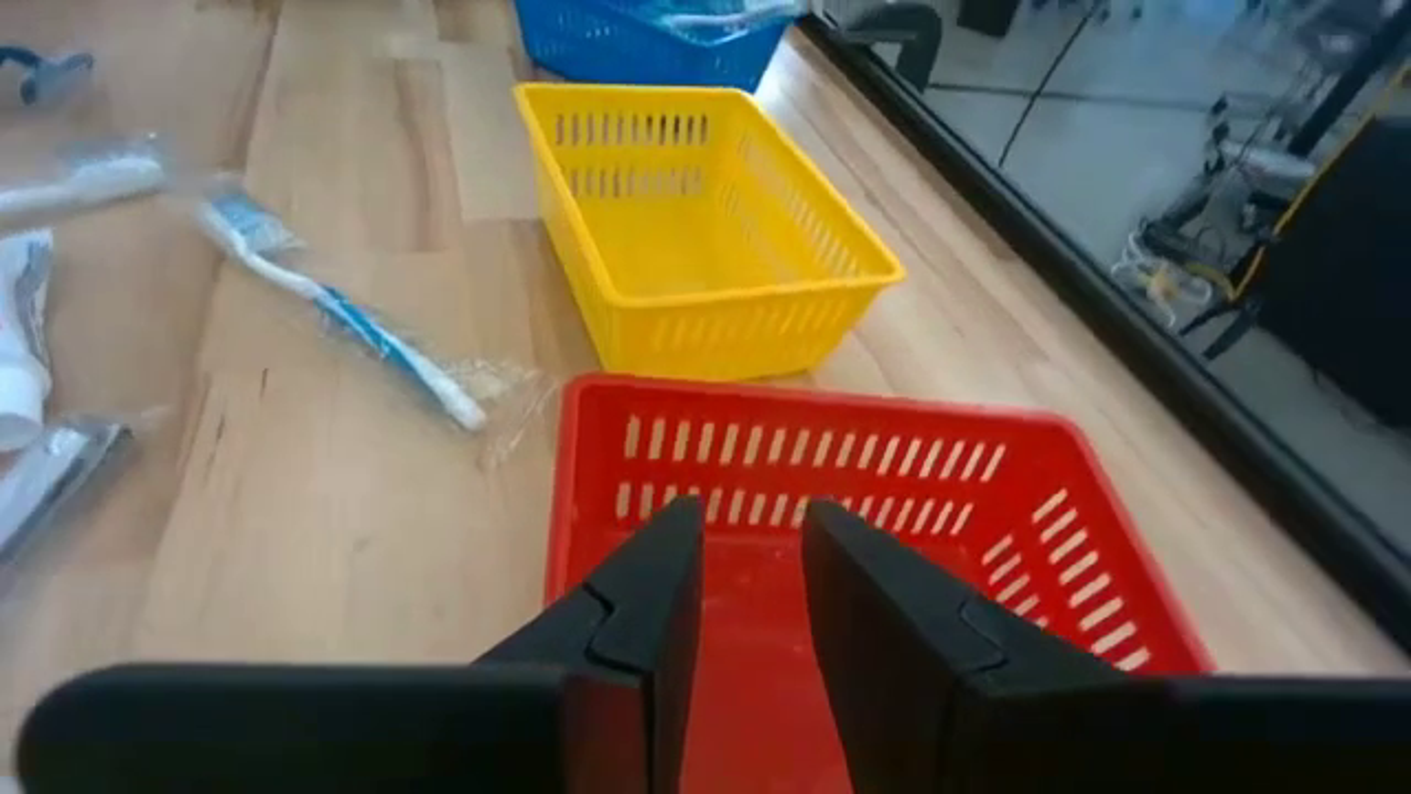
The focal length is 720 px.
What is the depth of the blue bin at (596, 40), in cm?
44.7
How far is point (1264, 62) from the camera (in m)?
3.498
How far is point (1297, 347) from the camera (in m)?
1.864
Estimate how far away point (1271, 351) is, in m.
1.925
